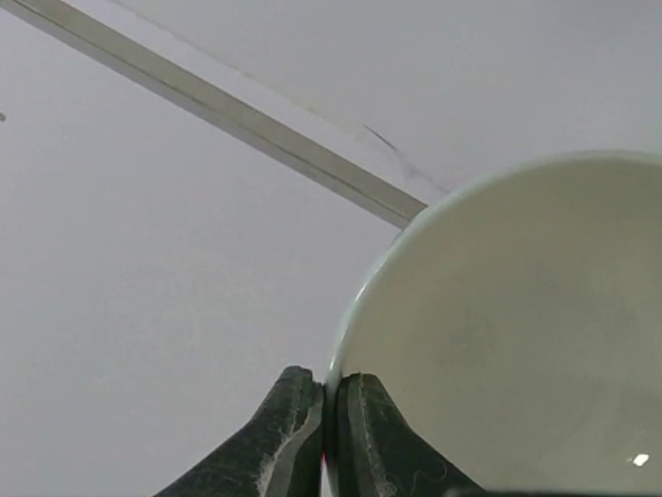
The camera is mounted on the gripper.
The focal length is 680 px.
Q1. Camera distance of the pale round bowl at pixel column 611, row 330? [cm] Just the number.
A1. 16.1

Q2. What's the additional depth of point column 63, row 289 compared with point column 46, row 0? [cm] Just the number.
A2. 35.5

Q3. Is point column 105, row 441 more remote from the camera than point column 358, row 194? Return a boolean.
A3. True

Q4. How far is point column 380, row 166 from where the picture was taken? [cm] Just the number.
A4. 68.5

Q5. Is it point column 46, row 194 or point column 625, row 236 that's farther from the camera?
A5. point column 46, row 194

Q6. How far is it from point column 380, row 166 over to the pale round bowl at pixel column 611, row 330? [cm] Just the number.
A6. 53.4

